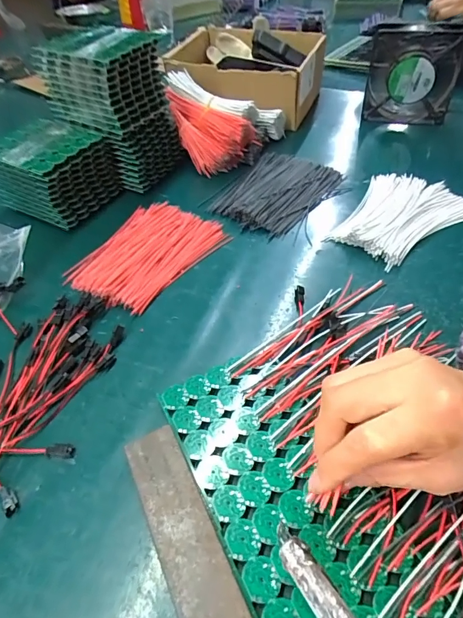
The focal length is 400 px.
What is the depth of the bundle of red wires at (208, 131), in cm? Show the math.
Edges: (168, 86), (218, 173)
Real span ≈ 14.0 cm
Span in pixels = √((218 − 168)² + (173 − 86)²) = 100 px
Distance from the camera = focal length × real span / span in pixels = 400 × 14.0 / 100 = 56.0 cm
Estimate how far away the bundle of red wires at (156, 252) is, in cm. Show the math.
Edges: (64, 281), (229, 237)
Real span ≈ 18.3 cm
Span in pixels = √((229 − 64)² + (281 − 237)²) = 171 px
Distance from the camera = focal length × real span / span in pixels = 400 × 18.3 / 171 = 42.8 cm
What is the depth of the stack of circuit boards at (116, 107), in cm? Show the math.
Edges: (128, 28), (128, 190)
Real span ≈ 20.2 cm
Span in pixels = 190 − 28 = 162 px
Distance from the camera = focal length × real span / span in pixels = 400 × 20.2 / 162 = 49.9 cm
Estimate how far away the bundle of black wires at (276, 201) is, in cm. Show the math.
Edges: (209, 210), (341, 175)
Real span ≈ 16.9 cm
Span in pixels = √((341 − 209)² + (210 − 175)²) = 137 px
Distance from the camera = focal length × real span / span in pixels = 400 × 16.9 / 137 = 49.3 cm
